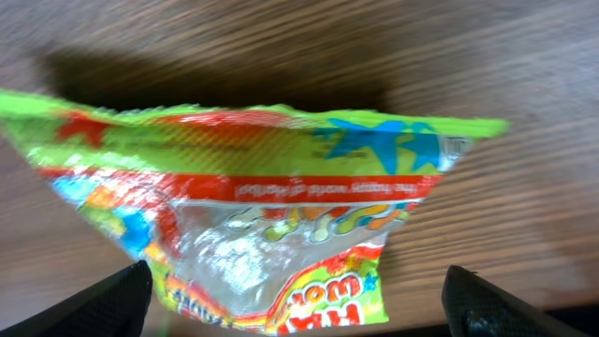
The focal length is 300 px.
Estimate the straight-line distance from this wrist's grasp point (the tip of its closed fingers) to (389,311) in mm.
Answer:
186

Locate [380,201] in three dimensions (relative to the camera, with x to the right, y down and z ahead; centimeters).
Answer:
(2.5, 1.0, 9.2)

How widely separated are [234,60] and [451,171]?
0.331 feet

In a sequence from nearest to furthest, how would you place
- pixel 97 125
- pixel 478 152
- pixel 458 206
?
1. pixel 97 125
2. pixel 478 152
3. pixel 458 206

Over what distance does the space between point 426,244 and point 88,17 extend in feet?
0.595

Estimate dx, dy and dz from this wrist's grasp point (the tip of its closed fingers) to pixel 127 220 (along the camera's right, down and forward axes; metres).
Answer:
(-0.054, -0.018, 0.002)

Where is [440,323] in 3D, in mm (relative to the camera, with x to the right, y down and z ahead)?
(127, 138, 267)

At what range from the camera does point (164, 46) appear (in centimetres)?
9.1

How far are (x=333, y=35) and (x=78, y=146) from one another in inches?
3.15

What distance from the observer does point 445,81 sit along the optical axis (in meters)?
0.101

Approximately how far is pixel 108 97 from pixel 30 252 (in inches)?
5.17

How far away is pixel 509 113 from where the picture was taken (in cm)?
11.0

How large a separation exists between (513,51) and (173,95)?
11.0cm

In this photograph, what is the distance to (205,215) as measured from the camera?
95 millimetres

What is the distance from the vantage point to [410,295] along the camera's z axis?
22.2cm

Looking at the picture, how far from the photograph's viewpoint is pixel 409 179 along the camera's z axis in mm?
90

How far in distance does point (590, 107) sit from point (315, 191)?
106mm

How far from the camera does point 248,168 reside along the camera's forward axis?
8.9 cm

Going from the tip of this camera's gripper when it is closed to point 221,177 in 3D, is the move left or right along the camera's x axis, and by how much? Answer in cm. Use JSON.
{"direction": "left", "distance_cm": 2.2}

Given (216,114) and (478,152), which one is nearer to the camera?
(216,114)

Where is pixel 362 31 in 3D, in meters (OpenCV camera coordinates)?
(0.019, -0.040, 0.089)

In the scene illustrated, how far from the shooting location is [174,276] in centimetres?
10.9

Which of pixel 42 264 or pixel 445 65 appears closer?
pixel 445 65

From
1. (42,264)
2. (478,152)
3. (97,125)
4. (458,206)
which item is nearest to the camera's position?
(97,125)

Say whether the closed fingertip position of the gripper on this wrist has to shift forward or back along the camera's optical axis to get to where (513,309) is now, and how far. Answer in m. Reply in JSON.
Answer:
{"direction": "back", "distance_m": 0.029}

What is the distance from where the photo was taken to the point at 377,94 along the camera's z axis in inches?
4.07
